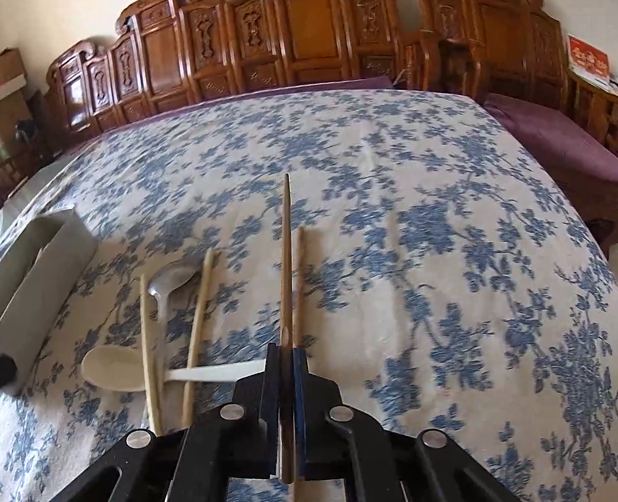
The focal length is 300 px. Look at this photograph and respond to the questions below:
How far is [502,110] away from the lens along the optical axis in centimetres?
67.3

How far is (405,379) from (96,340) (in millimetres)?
226

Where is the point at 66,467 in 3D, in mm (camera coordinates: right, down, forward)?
(-161, 142, 108)

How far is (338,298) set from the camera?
192 mm

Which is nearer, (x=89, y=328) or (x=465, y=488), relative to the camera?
(x=465, y=488)

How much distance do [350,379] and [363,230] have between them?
0.404ft

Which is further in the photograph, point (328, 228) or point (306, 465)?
point (328, 228)

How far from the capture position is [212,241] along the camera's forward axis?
0.251m

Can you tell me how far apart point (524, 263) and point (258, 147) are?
33.8 centimetres

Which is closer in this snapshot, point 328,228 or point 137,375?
point 137,375

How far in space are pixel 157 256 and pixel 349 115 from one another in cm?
35.4

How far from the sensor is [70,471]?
10.7 cm

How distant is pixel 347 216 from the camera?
9.93 inches

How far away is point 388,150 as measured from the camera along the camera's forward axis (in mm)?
337

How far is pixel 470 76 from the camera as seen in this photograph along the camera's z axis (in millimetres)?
609

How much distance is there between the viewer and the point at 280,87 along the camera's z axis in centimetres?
113.0

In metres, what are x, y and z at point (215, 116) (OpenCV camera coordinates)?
(-0.183, -0.277, 0.542)

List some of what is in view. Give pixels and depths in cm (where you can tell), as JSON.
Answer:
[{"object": "blue-flowered cloth", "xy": [433, 243], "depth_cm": 21.8}, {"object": "purple cushion", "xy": [554, 132]}, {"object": "white plastic spoon", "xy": [117, 370], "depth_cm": 16.0}, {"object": "brown chopstick", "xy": [286, 254]}, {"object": "metal spoon", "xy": [173, 275], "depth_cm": 22.6}]
